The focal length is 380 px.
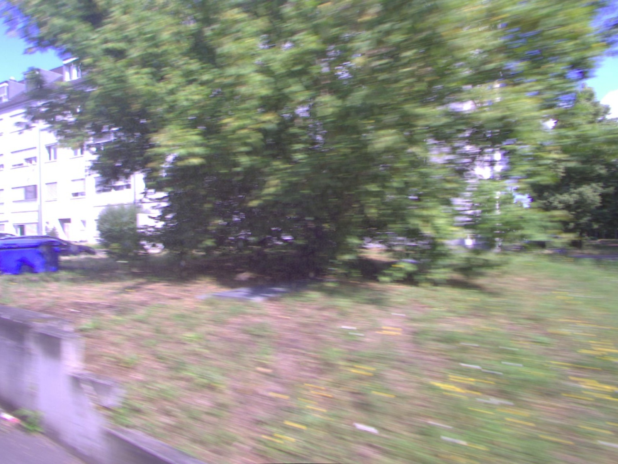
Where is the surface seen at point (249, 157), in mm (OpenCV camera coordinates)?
(-995, -1189, 6328)

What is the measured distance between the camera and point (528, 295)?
5238 mm

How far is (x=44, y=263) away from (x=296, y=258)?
5.97 metres

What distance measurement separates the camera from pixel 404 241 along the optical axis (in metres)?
5.56

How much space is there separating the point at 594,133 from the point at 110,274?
792cm

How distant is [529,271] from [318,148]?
5766 millimetres

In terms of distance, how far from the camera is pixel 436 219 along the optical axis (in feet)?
17.9

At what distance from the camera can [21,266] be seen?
7863mm

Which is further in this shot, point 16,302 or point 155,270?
point 155,270

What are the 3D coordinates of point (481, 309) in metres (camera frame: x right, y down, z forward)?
(1.99, 0.86, 4.42)

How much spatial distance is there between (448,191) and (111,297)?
5.08m

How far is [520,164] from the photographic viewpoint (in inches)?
239

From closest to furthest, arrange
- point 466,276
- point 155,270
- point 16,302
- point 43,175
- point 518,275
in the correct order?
1. point 16,302
2. point 466,276
3. point 518,275
4. point 155,270
5. point 43,175

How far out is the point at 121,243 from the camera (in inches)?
256

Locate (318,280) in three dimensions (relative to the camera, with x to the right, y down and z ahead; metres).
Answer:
(0.14, 0.71, 5.68)

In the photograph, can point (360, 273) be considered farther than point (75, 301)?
Yes

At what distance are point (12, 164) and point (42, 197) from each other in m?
5.96

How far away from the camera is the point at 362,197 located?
478 cm

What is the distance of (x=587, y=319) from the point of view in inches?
167

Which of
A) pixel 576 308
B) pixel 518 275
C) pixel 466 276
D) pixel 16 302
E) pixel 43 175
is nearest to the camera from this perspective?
pixel 16 302

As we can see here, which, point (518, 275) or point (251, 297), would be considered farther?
point (518, 275)

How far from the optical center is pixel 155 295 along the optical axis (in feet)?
15.4

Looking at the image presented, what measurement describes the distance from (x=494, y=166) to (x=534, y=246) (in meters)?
1.36
